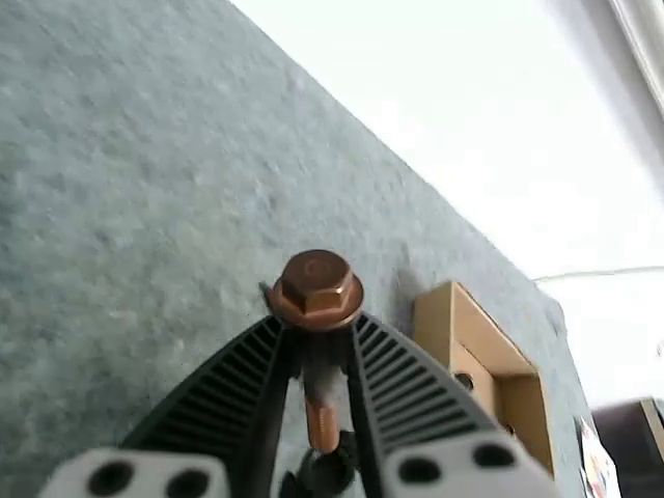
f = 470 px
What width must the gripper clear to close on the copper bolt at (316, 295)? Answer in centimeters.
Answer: approximately 2.0 cm
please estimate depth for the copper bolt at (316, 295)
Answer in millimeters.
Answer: approximately 105 mm
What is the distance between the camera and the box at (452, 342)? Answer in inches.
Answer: approximately 14.0 in
